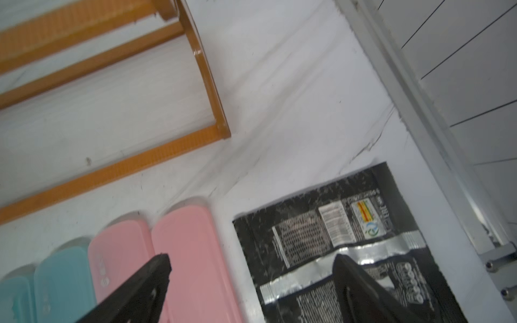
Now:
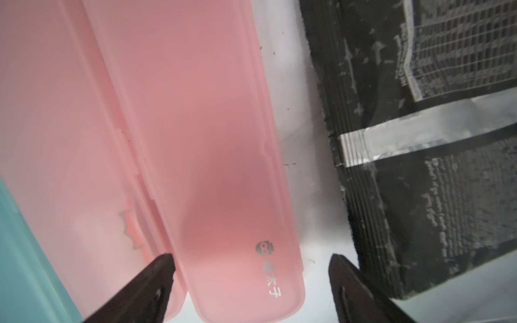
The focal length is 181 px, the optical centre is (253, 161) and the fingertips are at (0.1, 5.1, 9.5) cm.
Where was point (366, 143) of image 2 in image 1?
[271, 289]
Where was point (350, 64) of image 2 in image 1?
[258, 253]
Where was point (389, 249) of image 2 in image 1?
out of view
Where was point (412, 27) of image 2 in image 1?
[277, 236]
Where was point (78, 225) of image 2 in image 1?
out of view
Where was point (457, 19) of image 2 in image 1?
[296, 229]
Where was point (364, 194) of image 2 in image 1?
[275, 318]
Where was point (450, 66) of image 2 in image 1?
[299, 248]
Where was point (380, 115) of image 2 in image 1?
[275, 275]
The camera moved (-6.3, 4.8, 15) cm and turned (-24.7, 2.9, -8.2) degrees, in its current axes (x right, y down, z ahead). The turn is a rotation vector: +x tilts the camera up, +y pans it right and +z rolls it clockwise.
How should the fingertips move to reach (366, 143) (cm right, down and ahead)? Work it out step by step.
Match in image 1: (271, 289)
Lens distortion: small
Without the rotation = (271, 289) rotated by (24.7, -2.9, 8.2) degrees = (249, 195)
Disparity in x = 249 - 366 = -117 px
Pixels from centre = 249 - 253 = -4 px
Depth = (focal length * move right - pixels from centre * move ahead) / disparity = (181 * (-6.3) - (-4) * 15) / (-117) = (-1140.3 - (-60)) / (-117) = -1080.3 / (-117) = 9.2 cm
Right of the camera = (x - centre x) * depth / focal length = (366 - 253) * 9.2 / 181 = 5.7 cm
Down from the camera = (y - centre y) * depth / focal length = (143 - 161) * 9.2 / 181 = -0.9 cm
Offset = (right, down, depth) - fingertips = (5.7, -0.9, 9.2) - (0.1, 5.1, 9.5) = (5.6, -6.0, -0.3) cm
Would the fingertips close on that exact spot? no
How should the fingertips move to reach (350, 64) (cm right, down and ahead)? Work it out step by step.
Match in image 1: (258, 253)
Lens distortion: small
Without the rotation = (258, 253) rotated by (24.7, -2.9, 8.2) degrees = (242, 168)
Disparity in x = 242 - 350 = -108 px
Pixels from centre = 242 - 253 = -11 px
Depth = (focal length * move right - pixels from centre * move ahead) / disparity = (181 * (-6.3) - (-11) * 15) / (-108) = (-1140.3 - (-165)) / (-108) = -975.3 / (-108) = 9.0 cm
Right of the camera ~ 4.9 cm
Down from the camera ~ -4.5 cm
Offset = (right, down, depth) - fingertips = (4.9, -4.5, 9.0) - (0.1, 5.1, 9.5) = (4.8, -9.6, -0.5) cm
Would the fingertips close on that exact spot? no
